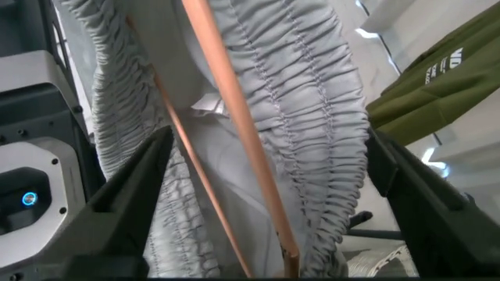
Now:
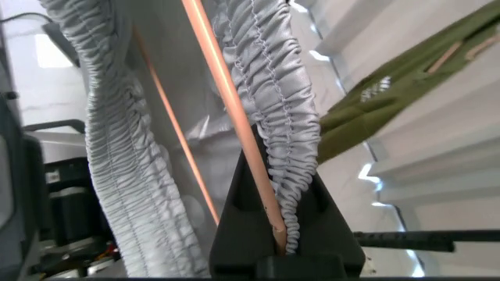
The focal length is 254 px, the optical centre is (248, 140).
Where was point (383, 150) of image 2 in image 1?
[449, 131]
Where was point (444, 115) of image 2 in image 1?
out of view
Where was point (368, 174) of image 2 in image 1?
[430, 159]
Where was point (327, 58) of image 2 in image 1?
[376, 35]
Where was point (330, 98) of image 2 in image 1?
[381, 79]
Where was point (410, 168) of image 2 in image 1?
[485, 151]
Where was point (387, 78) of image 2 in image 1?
[459, 50]
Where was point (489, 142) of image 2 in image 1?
out of view
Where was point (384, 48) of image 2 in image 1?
[446, 14]
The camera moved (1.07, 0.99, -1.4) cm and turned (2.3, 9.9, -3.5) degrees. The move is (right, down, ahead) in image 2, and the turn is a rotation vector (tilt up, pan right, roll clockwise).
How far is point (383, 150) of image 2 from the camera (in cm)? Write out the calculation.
Same point in image 1: (449, 131)
Lens distortion: small
Corrected for the turn = (449, 131) rotated by (-2.3, -9.9, 3.5) degrees = (386, 151)
Shift in x = 386 - 383 = 3 px, too small to triangulate
Estimated depth ≈ 142.2 cm
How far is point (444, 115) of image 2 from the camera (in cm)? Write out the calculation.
Same point in image 1: out of view, so can't triangulate
Estimated depth ≈ 109.7 cm
